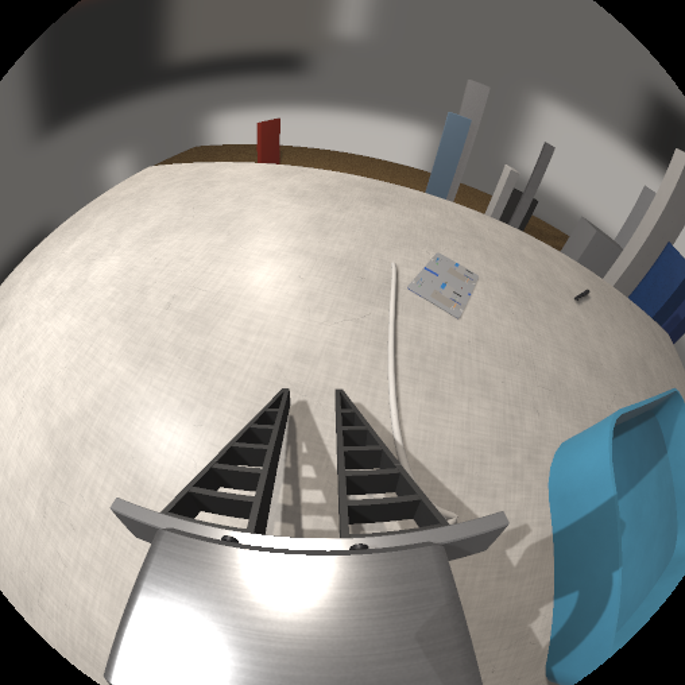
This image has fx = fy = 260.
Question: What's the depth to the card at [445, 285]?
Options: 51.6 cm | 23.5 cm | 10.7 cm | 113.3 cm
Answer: 23.5 cm

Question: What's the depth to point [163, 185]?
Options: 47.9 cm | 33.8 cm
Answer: 33.8 cm

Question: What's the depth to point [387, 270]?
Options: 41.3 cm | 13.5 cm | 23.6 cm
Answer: 23.6 cm

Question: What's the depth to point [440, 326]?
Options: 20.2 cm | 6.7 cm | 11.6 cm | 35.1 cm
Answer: 20.2 cm

